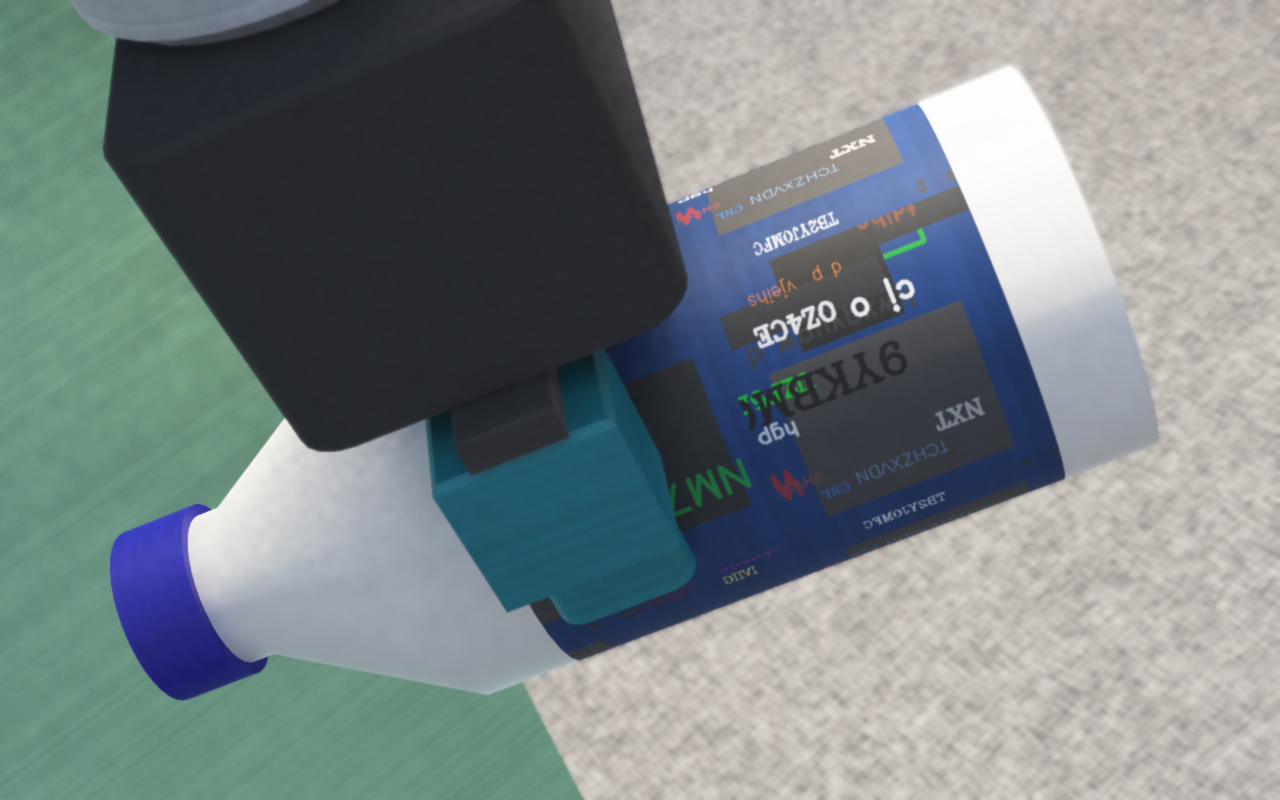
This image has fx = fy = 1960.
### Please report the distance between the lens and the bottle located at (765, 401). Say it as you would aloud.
Twenty-eight centimetres

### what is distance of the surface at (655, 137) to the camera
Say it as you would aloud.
Two hundred three centimetres

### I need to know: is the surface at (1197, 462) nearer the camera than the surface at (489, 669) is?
No

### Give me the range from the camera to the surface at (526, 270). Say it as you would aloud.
Twenty-four centimetres

